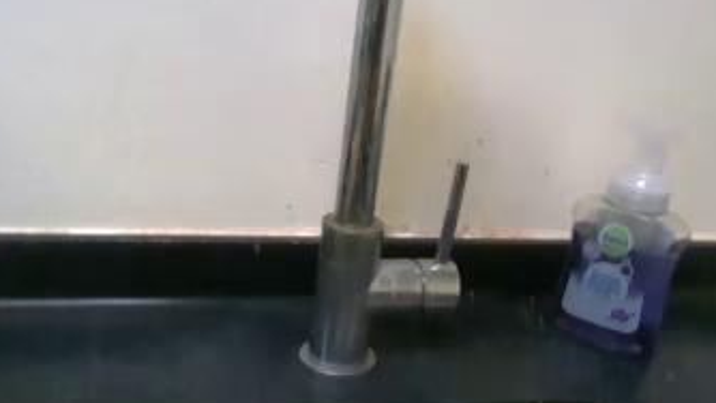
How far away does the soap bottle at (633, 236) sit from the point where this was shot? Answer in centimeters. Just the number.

48.7

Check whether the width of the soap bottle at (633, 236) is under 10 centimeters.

Yes.

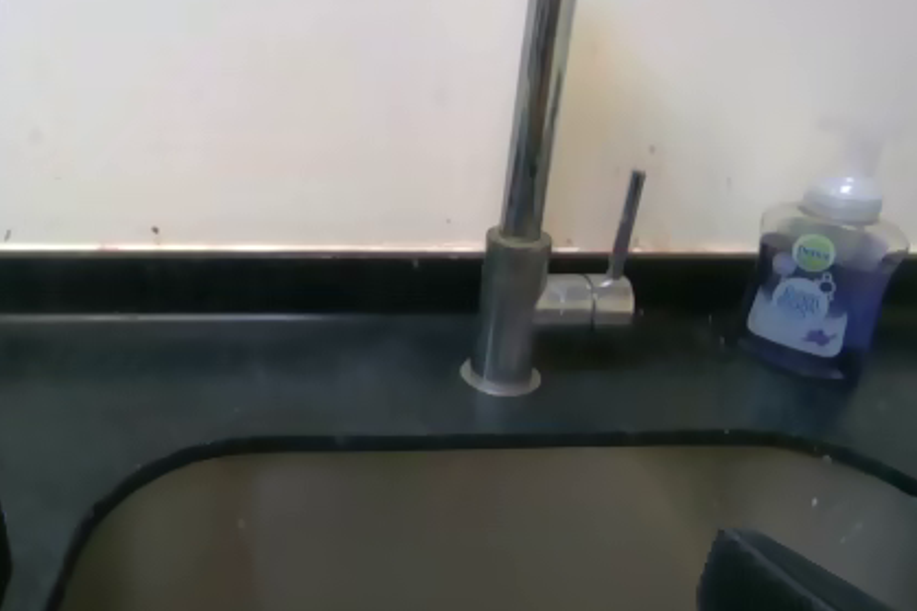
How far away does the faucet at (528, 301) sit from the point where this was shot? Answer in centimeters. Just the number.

40.6

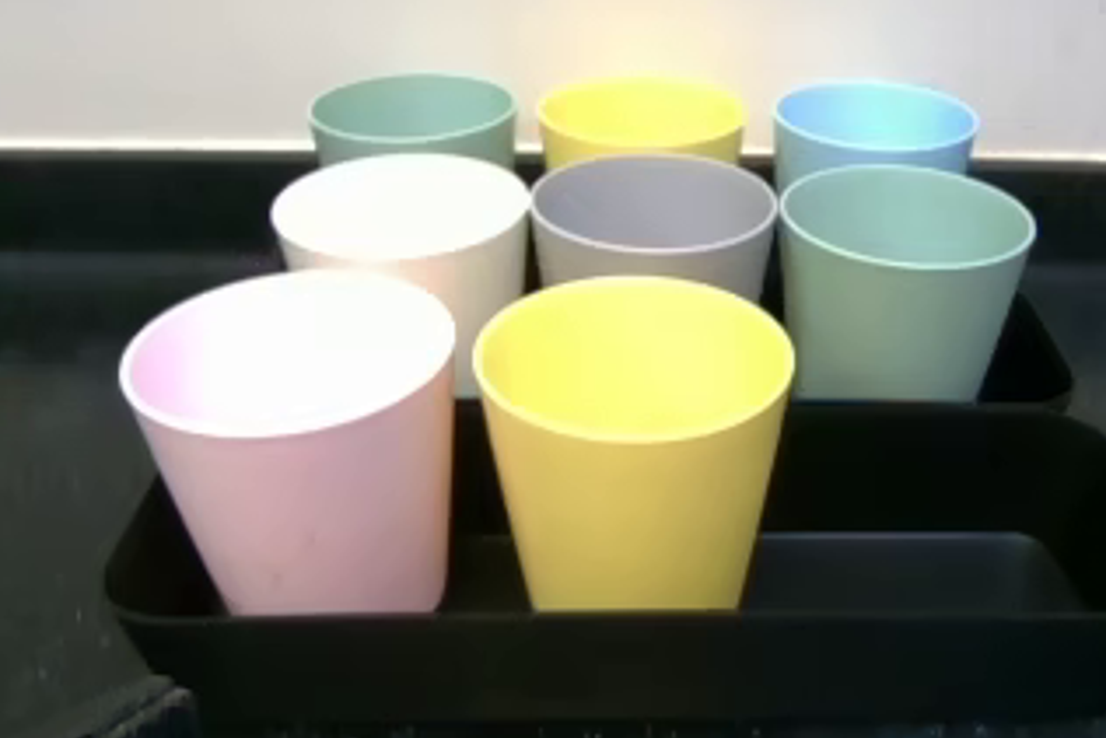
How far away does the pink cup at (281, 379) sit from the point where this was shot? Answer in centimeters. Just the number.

29.3

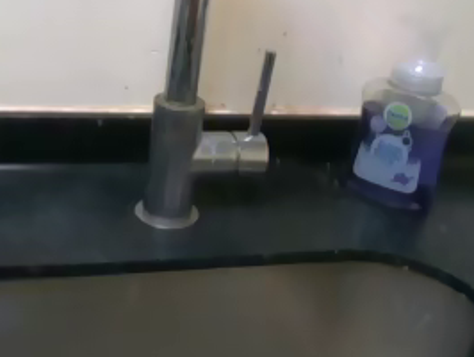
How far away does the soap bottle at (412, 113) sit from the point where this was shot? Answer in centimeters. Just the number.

48.7

